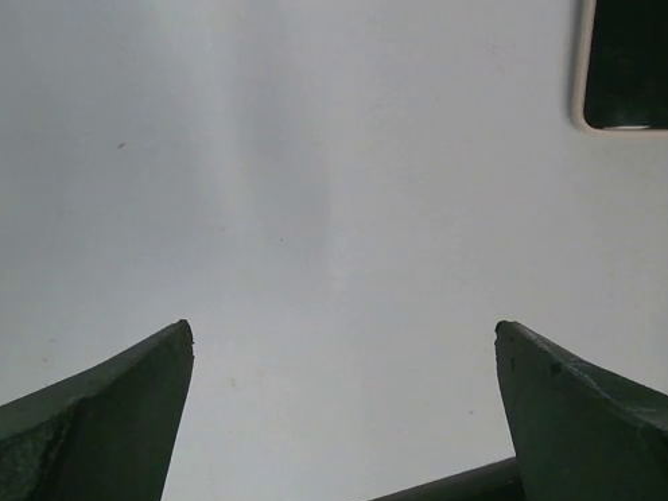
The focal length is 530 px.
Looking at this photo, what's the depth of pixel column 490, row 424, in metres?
Pixel column 490, row 424 sits about 0.334 metres away.
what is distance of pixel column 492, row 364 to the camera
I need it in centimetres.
Looks like 32.3 centimetres.
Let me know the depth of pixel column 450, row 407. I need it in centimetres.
Approximately 31.9 centimetres.
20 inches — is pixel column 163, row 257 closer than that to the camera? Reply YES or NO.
YES
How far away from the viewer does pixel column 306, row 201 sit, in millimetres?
Roughly 259 millimetres from the viewpoint.
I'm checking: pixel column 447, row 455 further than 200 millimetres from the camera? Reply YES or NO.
YES
